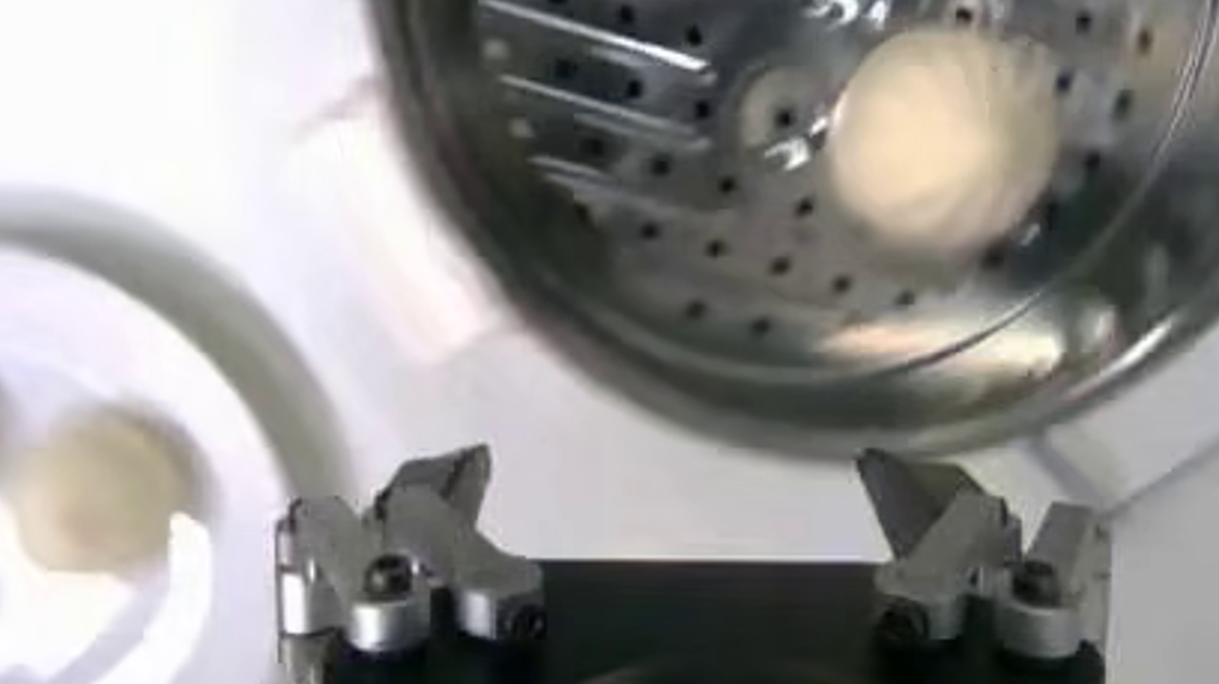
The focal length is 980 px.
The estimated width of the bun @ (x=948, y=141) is 7.3 centimeters.
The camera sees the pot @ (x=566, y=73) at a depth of 34.0 centimeters.
